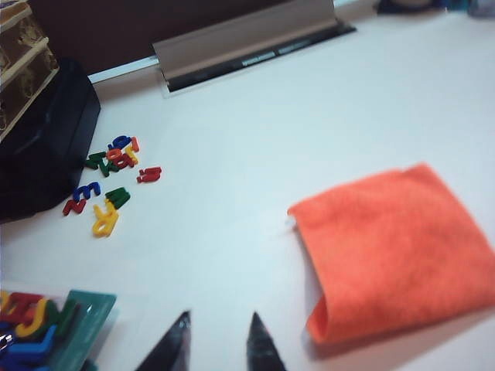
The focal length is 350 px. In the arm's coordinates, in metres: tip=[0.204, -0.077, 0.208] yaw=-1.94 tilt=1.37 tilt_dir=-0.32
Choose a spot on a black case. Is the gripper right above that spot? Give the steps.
Black case: at (43, 152)
Spot straight below the gripper: below the image
Offset right in the image ~ -0.266 m
Offset up in the image ~ 0.286 m
Image right, in the arm's axes = (cos(yaw), sin(yaw)) = (cos(-1.94), sin(-1.94)) = (-0.361, -0.933)
Image up, in the arm's axes = (-sin(yaw), cos(yaw)) = (0.933, -0.361)
Move = offset right * image right + offset up * image up = -0.266 * (-0.361, -0.933) + 0.286 * (0.933, -0.361) = (0.363, 0.145) m
Target = tip + move = (0.204, -0.077) + (0.363, 0.145) = (0.567, 0.068) m
Distance to move = sqrt(0.363**2 + 0.145**2) = 0.391 m
Lined up (within 0.02 m)? 0.391 >= 0.02, so no
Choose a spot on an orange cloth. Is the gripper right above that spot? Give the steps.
Orange cloth: at (403, 259)
Spot straight below the gripper: below the image
Offset right in the image ~ 0.091 m
Offset up in the image ~ 0.121 m
Image right, in the arm's axes = (cos(yaw), sin(yaw)) = (cos(-1.94), sin(-1.94)) = (-0.361, -0.933)
Image up, in the arm's axes = (-sin(yaw), cos(yaw)) = (0.933, -0.361)
Move = offset right * image right + offset up * image up = 0.091 * (-0.361, -0.933) + 0.121 * (0.933, -0.361) = (0.080, -0.129) m
Target = tip + move = (0.204, -0.077) + (0.080, -0.129) = (0.284, -0.206) m
Distance to move = sqrt(0.080**2 + (-0.129)**2) = 0.152 m
Lined up (within 0.02 m)? 0.152 >= 0.02, so no
